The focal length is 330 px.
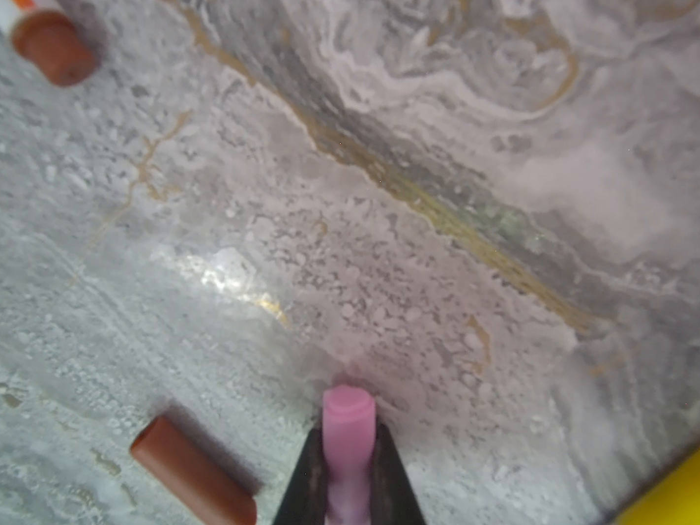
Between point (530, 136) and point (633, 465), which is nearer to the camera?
point (530, 136)

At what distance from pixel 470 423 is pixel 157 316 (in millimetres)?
89

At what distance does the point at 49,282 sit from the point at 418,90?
99 millimetres

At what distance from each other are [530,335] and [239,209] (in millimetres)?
75

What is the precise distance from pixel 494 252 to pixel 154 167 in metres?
0.08

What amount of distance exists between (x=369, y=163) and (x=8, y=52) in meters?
0.08

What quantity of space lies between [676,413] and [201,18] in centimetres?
14.1

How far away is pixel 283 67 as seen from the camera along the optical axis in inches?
2.50

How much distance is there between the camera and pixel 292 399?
0.09 meters

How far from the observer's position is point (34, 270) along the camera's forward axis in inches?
3.26

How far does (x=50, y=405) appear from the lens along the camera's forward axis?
0.10m

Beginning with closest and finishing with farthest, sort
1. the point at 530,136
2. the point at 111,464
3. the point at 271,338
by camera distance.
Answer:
the point at 530,136 → the point at 271,338 → the point at 111,464

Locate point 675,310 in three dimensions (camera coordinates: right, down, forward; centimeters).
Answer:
(7.5, 1.0, 7.8)

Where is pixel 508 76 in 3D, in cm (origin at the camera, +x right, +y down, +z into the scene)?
(3.0, -3.3, 6.2)

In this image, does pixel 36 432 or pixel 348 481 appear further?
pixel 36 432

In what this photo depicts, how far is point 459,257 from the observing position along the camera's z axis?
2.98 inches

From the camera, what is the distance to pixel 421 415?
0.09 metres

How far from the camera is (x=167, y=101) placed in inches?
2.62

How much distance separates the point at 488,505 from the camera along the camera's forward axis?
0.10 m

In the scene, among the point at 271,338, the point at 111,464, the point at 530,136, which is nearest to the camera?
the point at 530,136

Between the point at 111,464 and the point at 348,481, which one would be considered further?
the point at 111,464

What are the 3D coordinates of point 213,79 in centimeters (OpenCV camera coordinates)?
(-2.7, -3.4, 6.5)

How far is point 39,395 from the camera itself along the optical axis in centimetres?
9.8
